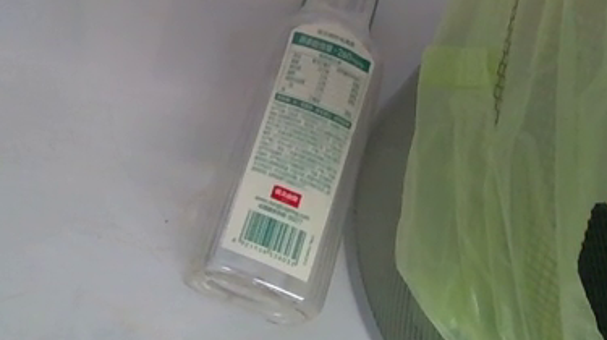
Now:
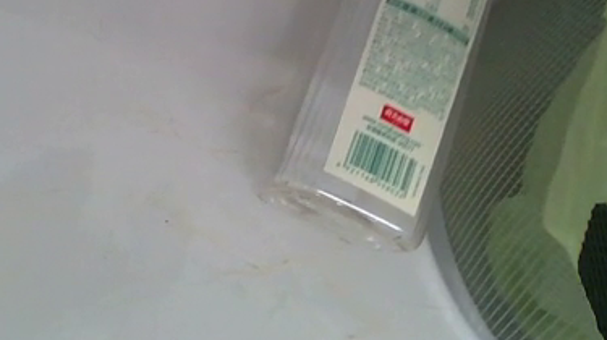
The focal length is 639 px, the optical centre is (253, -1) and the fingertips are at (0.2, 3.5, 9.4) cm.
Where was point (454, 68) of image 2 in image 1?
[338, 149]
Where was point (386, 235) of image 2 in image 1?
[284, 302]
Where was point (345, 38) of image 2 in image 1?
[247, 134]
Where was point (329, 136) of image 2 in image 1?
[226, 217]
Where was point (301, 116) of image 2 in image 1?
[217, 207]
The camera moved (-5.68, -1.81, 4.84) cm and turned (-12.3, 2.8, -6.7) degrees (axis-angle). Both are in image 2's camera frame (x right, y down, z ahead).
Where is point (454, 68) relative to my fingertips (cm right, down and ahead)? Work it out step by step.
Same point in image 1: (338, 149)
Lens distortion: small
Without the rotation = (338, 149) rotated by (12.3, -2.8, 6.7) degrees = (295, 16)
Shift in x = 295 − 454 = -159 px
Pixels from centre = 295 − 253 = 42 px
Depth = (focal length × move right − pixels from centre × move ahead) / shift = (639 × (-5.68) − 42 × 4.84) / (-159) = (-3629.52 − 203.28) / (-159) = -3832.8 / (-159) = 24.1 cm
Right of the camera = (x − centre x) × depth / focal length = (454 − 253) × 24.1 / 639 = 7.6 cm
Down from the camera = (y − centre y) × depth / focal length = (68 − (-1)) × 24.1 / 639 = 2.6 cm
Offset = (right, down, depth) − fingertips = (7.6, 2.6, 24.1) − (0.2, 3.5, 9.4) = (7.4, -0.9, 14.7) cm
Between the fingers? no
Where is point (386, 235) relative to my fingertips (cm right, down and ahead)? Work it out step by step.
Same point in image 1: (284, 302)
Lens distortion: small
Without the rotation = (284, 302) rotated by (12.3, -2.8, 6.7) degrees = (226, 147)
Shift in x = 226 − 386 = -160 px
Pixels from centre = 226 − 253 = -27 px
Depth = (focal length × move right − pixels from centre × move ahead) / shift = (639 × (-5.68) − (-27) × 4.84) / (-160) = (-3629.52 − (-130.68)) / (-160) = -3498.84 / (-160) = 21.9 cm
Right of the camera = (x − centre x) × depth / focal length = (386 − 253) × 21.9 / 639 = 4.6 cm
Down from the camera = (y − centre y) × depth / focal length = (235 − (-1)) × 21.9 / 639 = 8.1 cm
Offset = (right, down, depth) − fingertips = (4.6, 8.1, 21.9) − (0.2, 3.5, 9.4) = (4.4, 4.6, 12.5) cm
Between the fingers? no
